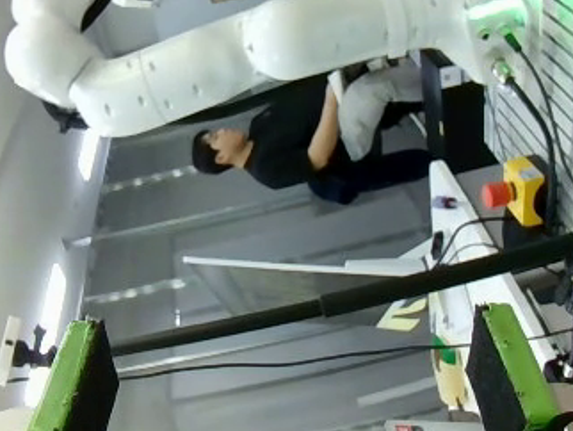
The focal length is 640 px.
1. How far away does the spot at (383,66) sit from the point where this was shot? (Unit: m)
2.907m
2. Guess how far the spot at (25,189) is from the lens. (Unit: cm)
350.8cm
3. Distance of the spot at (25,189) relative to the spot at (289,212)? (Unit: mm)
1809mm
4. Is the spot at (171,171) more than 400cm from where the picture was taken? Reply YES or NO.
YES
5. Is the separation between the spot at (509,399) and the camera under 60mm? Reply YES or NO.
NO
